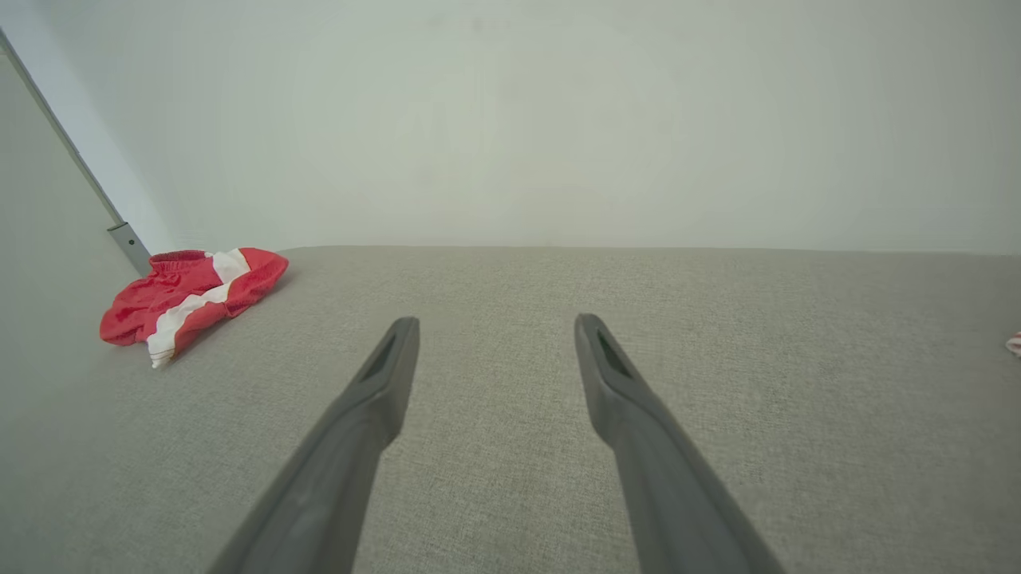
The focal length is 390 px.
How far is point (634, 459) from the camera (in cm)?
7.2
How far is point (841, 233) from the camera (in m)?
0.49
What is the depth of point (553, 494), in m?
0.20
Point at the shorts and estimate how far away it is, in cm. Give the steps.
Pixel: (192, 295)
Edge pixels: (111, 343), (250, 248)
Size in the image = sqrt((250 - 111)^2 + (343 - 248)^2) = 168 px
Physical size ≈ 18.7 cm
Depth = focal length * physical size / size in the image = 390 * 18.7 / 168 = 43.4 cm
